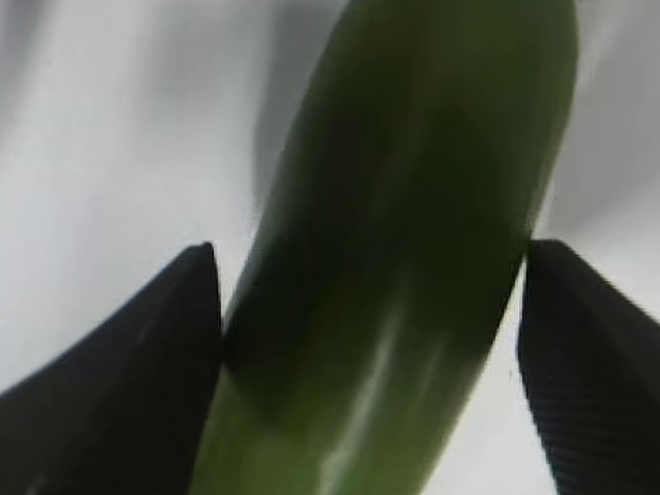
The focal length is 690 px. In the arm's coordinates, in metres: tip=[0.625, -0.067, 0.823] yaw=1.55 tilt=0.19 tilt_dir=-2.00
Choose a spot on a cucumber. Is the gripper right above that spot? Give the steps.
Cucumber: pixel (417, 187)
Going straight down, the gripper lands at: (370, 292)
Offset right in the image ≈ 0.009 m
Offset up in the image ≈ 0.023 m
Image right, in the arm's axes = (cos(yaw), sin(yaw)) = (cos(1.55), sin(1.55)) = (0.021, 1.000)
Image up, in the arm's axes = (-sin(yaw), cos(yaw)) = (-1.000, 0.021)
Move = offset right × image right + offset up × image up = 0.009 × (0.021, 1.000) + 0.023 × (-1.000, 0.021) = (-0.023, 0.009) m
New position = tip + move = (0.625, -0.067) + (-0.023, 0.009) = (0.602, -0.058) m
Length of the move = √((-0.023)² + 0.009²) = 0.025 m
Lined up (within 0.02 m)? 0.025 ≥ 0.02, so no
